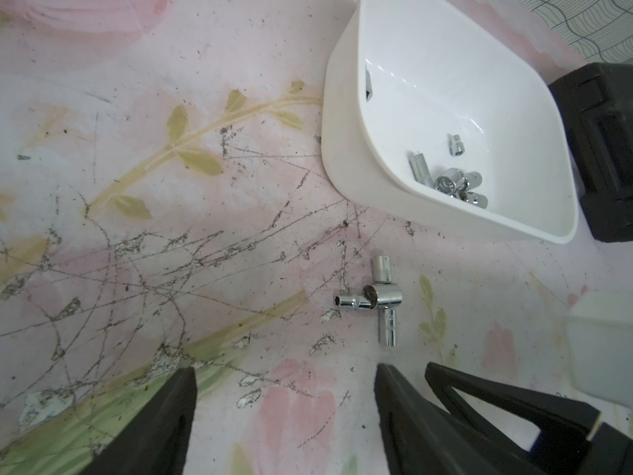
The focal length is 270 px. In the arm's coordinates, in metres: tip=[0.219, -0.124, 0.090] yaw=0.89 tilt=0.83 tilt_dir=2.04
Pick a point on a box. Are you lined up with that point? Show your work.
Box: at (453, 185)
Spot straight below the gripper: (236, 354)
Error right in the picture ≈ 0.198 m
Error up in the picture ≈ 0.130 m
Picture right, in the arm's axes = (cos(yaw), sin(yaw)) = (cos(0.89), sin(0.89)) = (0.629, 0.777)
Picture up, in the arm's axes = (-sin(yaw), cos(yaw)) = (-0.777, 0.629)
Move = error right * picture right + error up * picture up = 0.198 * (0.629, 0.777) + 0.130 * (-0.777, 0.629) = (0.024, 0.236) m
Target = tip + move = (0.219, -0.124) + (0.024, 0.236) = (0.243, 0.112) m
Length of the move = sqrt(0.024^2 + 0.236^2) = 0.237 m
Lined up (within 0.02 m)? 0.237 >= 0.02, so no
